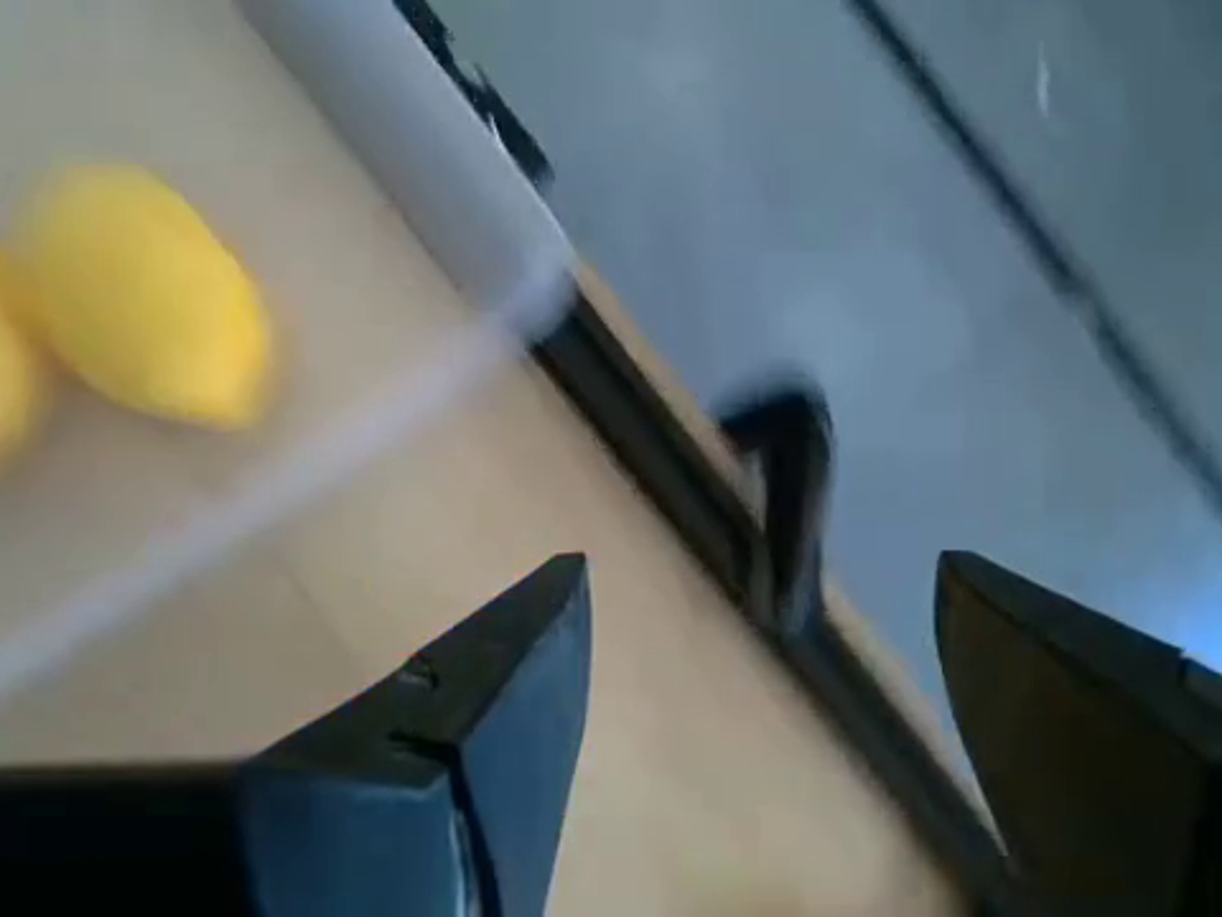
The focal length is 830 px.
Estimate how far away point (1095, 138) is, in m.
1.698
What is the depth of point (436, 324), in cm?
25.4
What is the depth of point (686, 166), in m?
1.322
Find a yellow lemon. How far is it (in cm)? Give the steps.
Pixel: (143, 304)
Opposite edges: (74, 370), (218, 241)
Size in pixels = sqrt((218 - 74)^2 + (370 - 241)^2) = 193 px
Physical size: about 4.4 cm
Depth = focal length * physical size / size in pixels = 830 * 4.4 / 193 = 18.9 cm
